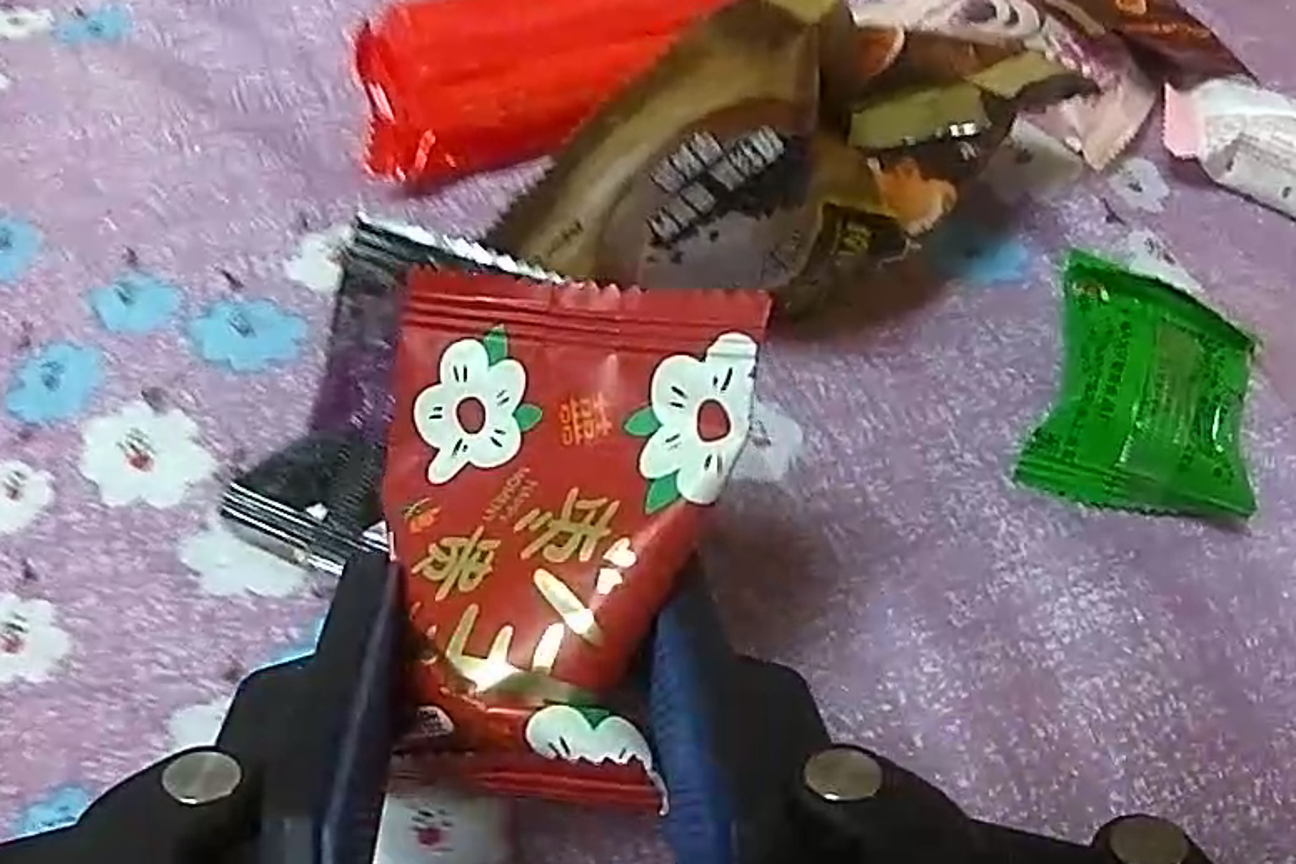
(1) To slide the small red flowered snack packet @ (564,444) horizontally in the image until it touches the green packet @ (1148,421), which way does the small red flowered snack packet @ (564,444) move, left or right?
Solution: Right
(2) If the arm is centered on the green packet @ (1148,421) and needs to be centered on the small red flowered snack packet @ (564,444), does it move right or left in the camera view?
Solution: Left
